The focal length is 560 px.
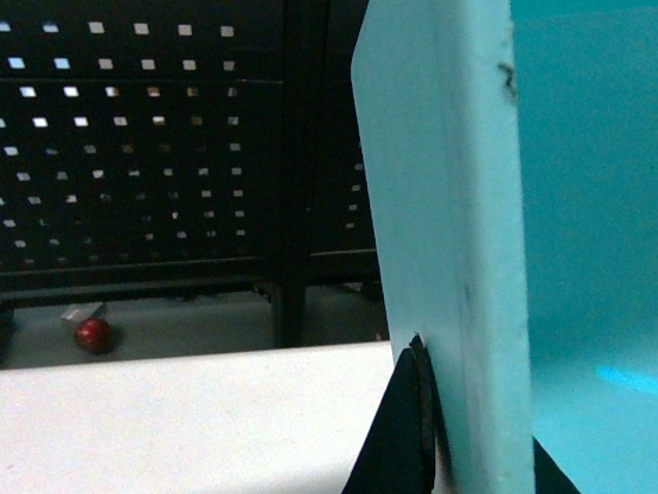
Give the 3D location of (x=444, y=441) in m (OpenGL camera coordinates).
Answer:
(0.018, -0.030, -0.085)

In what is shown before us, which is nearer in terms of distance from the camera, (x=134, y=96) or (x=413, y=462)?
(x=413, y=462)

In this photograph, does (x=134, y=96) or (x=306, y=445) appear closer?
(x=306, y=445)

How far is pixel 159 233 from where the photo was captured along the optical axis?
0.712 m

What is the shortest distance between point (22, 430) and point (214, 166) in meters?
0.343

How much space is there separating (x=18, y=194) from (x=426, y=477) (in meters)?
0.654

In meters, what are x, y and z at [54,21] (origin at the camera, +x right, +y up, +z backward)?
(-0.220, 0.183, -0.475)

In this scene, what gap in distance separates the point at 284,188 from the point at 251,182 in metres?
0.038

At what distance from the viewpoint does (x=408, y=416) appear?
0.080m

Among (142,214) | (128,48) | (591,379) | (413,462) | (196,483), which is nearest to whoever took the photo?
(413,462)

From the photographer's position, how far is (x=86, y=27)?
0.481 meters

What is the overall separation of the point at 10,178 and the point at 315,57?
13.36 inches

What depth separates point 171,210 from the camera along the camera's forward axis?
26.78 inches

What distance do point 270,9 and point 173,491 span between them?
38.0cm

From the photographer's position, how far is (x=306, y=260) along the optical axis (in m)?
0.760

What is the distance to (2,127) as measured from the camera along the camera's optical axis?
21.86 inches

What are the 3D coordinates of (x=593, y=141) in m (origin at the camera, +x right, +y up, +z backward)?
(0.078, 0.031, -0.160)

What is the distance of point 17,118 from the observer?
551 millimetres

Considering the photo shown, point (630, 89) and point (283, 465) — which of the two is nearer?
point (630, 89)

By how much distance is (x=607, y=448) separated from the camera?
0.484 feet

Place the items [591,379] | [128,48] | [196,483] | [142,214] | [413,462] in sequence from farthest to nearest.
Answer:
[142,214] > [128,48] > [196,483] > [591,379] > [413,462]

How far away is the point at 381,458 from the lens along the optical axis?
0.240 feet

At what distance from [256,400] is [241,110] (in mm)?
314
